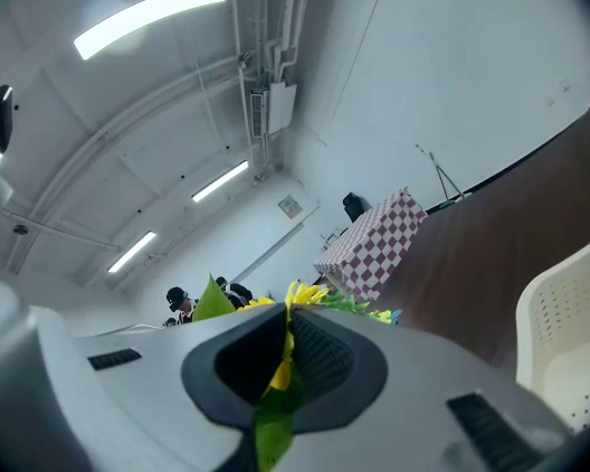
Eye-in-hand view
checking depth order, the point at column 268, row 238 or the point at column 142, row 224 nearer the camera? point at column 142, row 224
